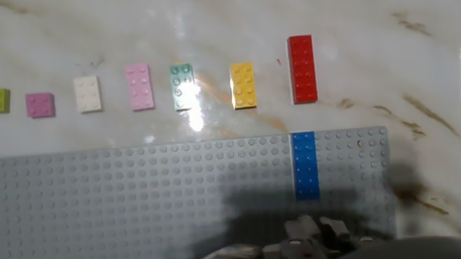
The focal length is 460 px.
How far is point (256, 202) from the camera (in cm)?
32.8
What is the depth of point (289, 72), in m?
0.335
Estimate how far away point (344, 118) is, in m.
0.336
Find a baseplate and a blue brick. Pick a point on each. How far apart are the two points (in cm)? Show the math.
Baseplate: pixel (48, 231), depth ≈ 32.0 cm
Blue brick: pixel (304, 146), depth ≈ 33.0 cm
Gap in the image plane ≈ 18.9 cm
Depth gap = 33.0 − 32.0 = 1.0 cm
Total distance = √(gap in the image plane² + depth gap²) = √(18.9² + 1.0²) = 18.9 cm
